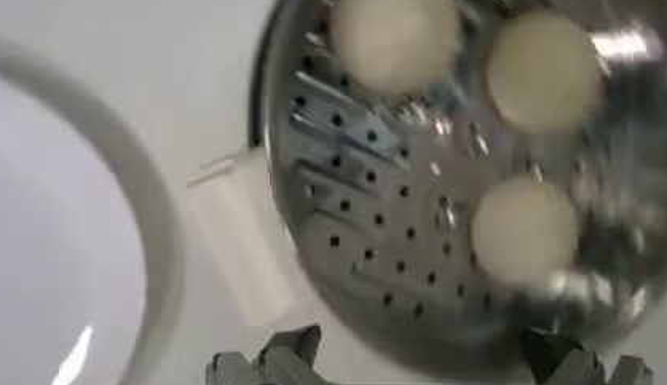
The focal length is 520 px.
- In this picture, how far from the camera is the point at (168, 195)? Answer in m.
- From where the picture was taken, the point at (168, 195) is about 0.444 m away.
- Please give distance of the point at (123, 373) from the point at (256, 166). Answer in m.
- The actual distance between the point at (123, 373) and the point at (256, 166) is close to 0.267 m.
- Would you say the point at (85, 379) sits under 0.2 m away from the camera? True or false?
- False
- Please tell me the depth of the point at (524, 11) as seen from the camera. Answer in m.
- The point at (524, 11) sits 0.346 m from the camera.
